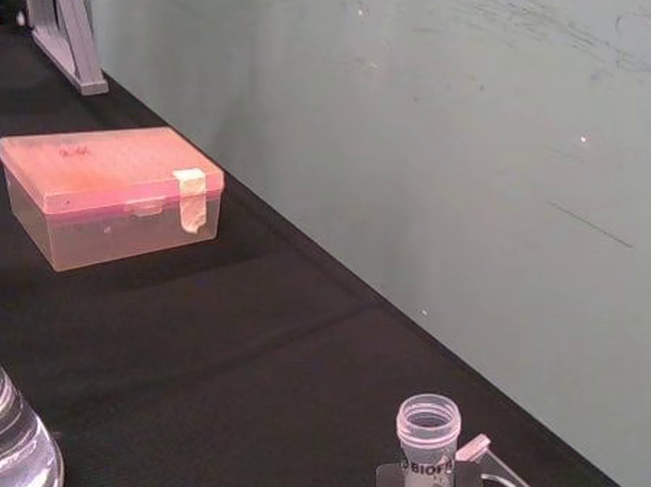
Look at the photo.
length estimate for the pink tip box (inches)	5.3
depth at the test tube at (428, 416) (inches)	5.9
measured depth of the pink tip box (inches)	13.4
